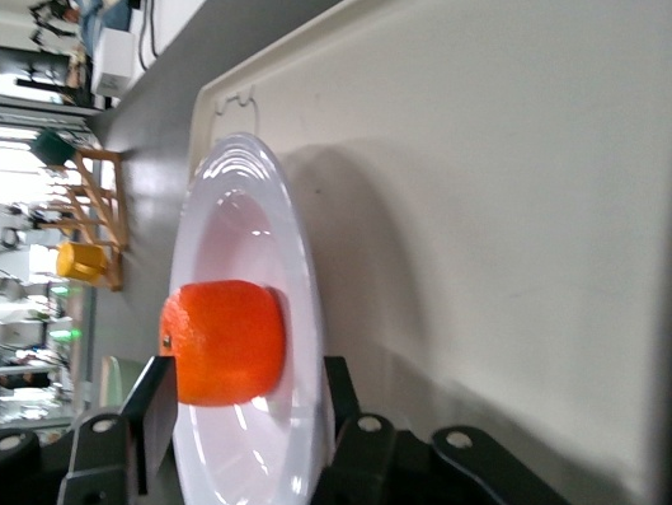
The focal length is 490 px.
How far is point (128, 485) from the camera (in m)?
0.090
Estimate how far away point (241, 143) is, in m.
0.230
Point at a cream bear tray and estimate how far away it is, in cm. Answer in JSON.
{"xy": [494, 163], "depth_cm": 14.4}
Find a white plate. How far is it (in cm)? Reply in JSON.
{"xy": [240, 207], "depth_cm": 27.7}
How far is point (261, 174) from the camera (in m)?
0.211
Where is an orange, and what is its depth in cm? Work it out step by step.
Position in the image: (225, 341)
Edges: (223, 280), (223, 406)
Apparent size = 406 - 280 = 126 px
True size ~ 6.2 cm
Depth = focal length * true size / apparent size = 490 * 6.2 / 126 = 24.1 cm
